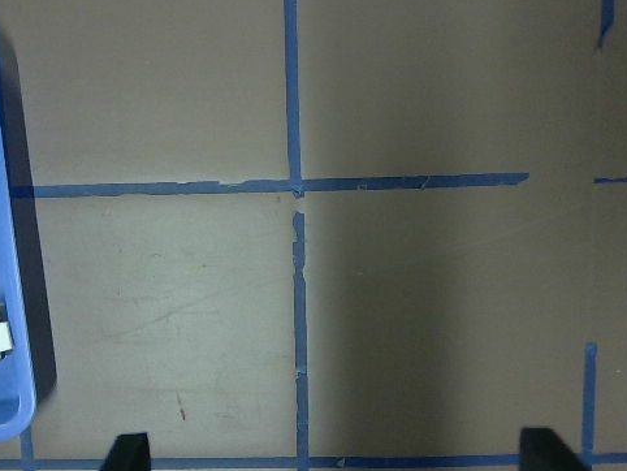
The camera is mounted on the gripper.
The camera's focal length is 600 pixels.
Prompt: What's the range from the camera to the surface at (596, 414)?
Response: 521 mm

Prompt: Work out how far the surface at (533, 146) is from the surface at (596, 414).
Response: 233 mm

Prompt: What's the as-the-crow-flies distance from the surface at (567, 332) to the surface at (82, 309)?
Response: 405 mm

Prompt: distance camera the surface at (533, 146)
Response: 484 mm

Prompt: For this image, determine the depth of the surface at (82, 309).
Response: 500 mm

